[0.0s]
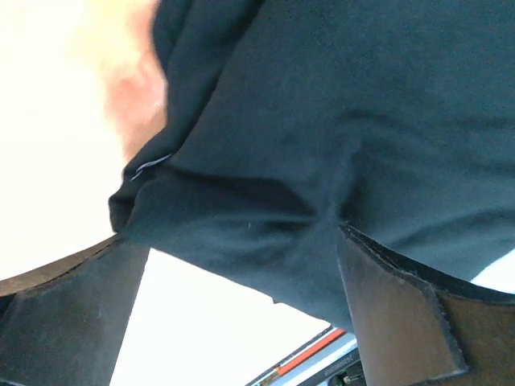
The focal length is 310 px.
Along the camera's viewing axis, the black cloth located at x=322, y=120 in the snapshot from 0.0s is 0.13 meters out.
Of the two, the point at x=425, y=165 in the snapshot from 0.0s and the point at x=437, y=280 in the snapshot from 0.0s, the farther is the point at x=425, y=165 in the snapshot from 0.0s.
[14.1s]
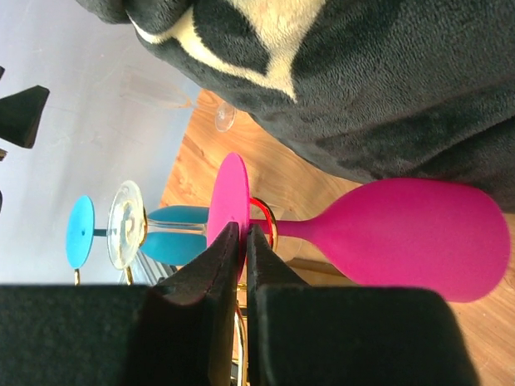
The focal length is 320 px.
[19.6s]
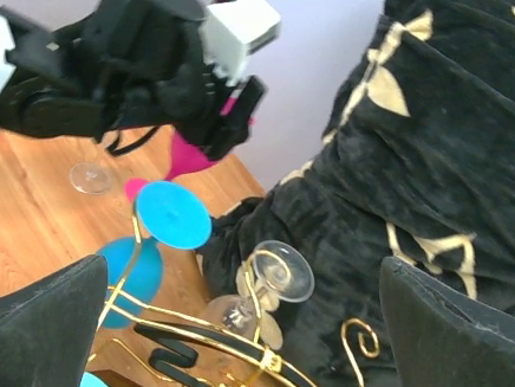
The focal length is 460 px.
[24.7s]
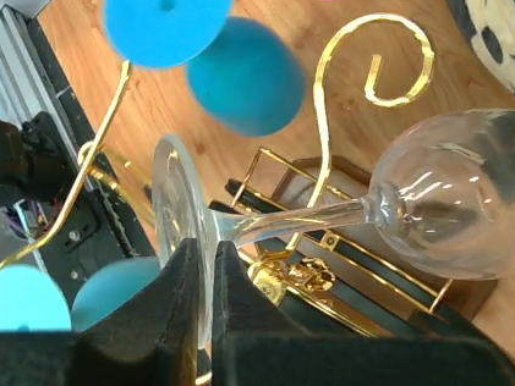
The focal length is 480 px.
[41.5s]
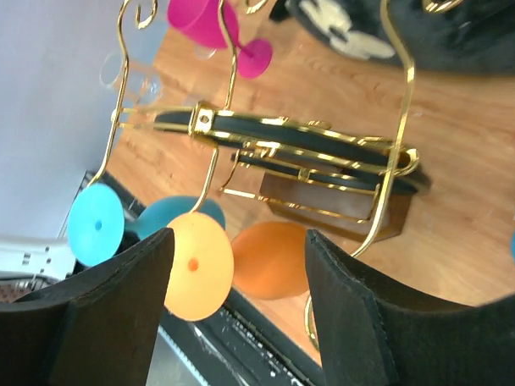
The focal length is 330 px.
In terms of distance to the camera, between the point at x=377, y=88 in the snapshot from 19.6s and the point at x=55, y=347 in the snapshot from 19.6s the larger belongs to the point at x=377, y=88 in the snapshot from 19.6s.
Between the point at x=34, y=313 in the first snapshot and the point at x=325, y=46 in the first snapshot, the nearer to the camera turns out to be the point at x=34, y=313 in the first snapshot.
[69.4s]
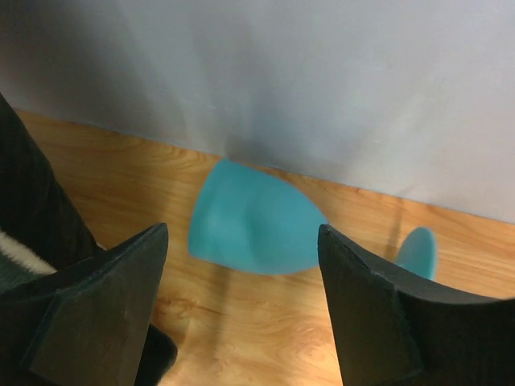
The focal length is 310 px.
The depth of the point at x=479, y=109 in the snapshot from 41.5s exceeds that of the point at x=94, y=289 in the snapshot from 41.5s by 0.31 meters.
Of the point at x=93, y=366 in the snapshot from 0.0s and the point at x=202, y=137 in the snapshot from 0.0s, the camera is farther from the point at x=202, y=137 in the snapshot from 0.0s.
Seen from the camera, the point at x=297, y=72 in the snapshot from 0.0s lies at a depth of 0.12 meters.
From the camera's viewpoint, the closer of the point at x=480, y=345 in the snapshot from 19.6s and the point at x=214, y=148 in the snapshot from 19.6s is the point at x=480, y=345 in the snapshot from 19.6s.
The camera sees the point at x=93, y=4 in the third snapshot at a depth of 0.77 meters.
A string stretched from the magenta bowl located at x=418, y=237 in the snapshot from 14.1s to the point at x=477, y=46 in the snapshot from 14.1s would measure 0.09 meters.
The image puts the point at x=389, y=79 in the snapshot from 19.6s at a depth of 0.54 meters.
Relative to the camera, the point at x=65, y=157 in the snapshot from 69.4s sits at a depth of 0.33 meters.
